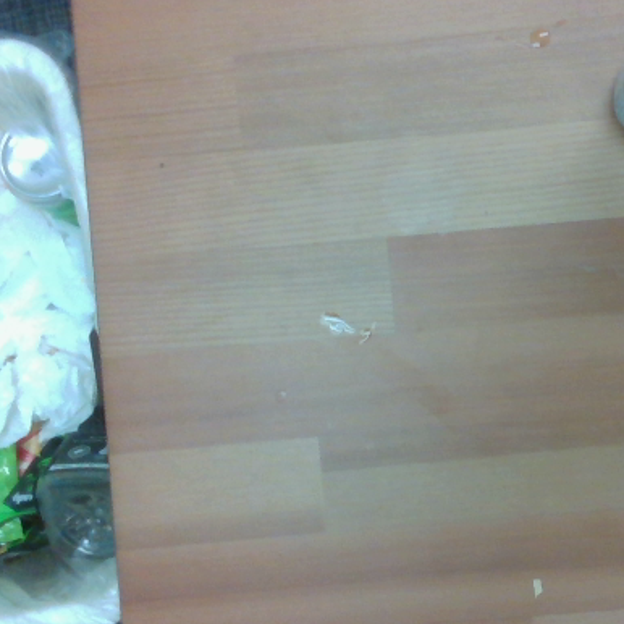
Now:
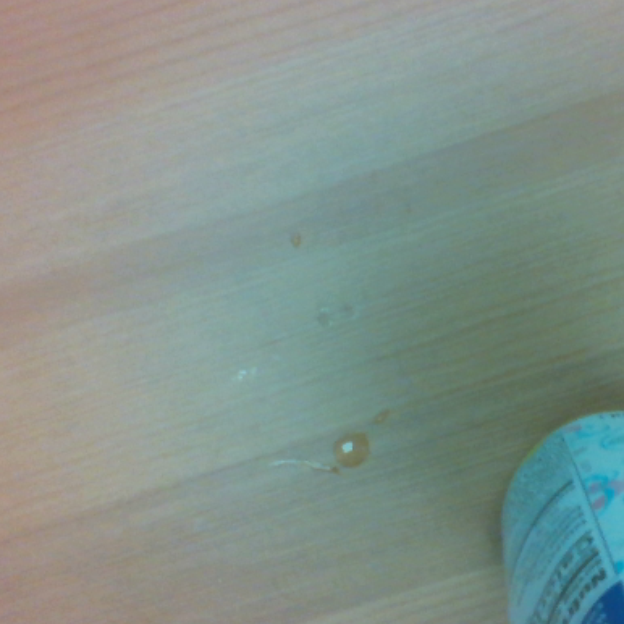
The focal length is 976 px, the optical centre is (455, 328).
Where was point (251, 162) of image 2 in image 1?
out of view
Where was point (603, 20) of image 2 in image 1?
out of view
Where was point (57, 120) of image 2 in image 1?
out of view
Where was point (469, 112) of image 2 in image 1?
out of view
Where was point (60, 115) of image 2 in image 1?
out of view
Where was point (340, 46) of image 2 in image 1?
out of view
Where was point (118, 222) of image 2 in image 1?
out of view
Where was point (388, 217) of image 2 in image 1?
out of view
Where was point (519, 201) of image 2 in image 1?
out of view
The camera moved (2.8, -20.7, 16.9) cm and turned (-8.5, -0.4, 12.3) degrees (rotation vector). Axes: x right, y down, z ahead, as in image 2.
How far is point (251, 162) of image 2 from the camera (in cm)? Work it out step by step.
Same point in image 1: out of view, so can't triangulate
Depth ≈ 20.1 cm
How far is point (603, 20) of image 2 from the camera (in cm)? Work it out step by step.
Same point in image 1: out of view, so can't triangulate
Depth ≈ 19.8 cm
